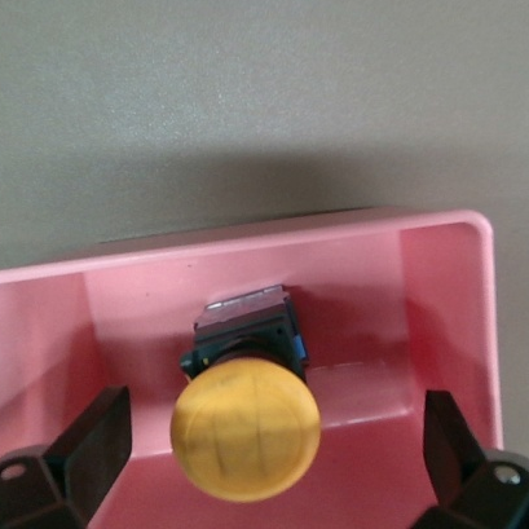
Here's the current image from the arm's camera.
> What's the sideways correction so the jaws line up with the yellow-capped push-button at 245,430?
It's 7 mm left.
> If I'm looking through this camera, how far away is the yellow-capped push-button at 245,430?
It's roughly 123 mm from the lens.
